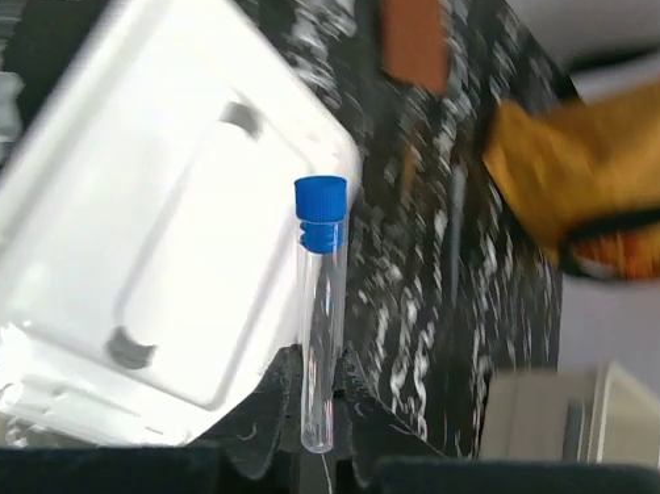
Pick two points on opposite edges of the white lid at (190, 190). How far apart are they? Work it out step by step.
Physical size: about 29.2 cm
Edge pixels: (39, 422), (278, 56)
Size in pixels = sqrt((278 - 39)^2 + (422 - 56)^2) = 437 px
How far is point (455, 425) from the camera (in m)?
0.60
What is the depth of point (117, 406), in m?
0.30
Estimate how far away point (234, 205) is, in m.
0.37
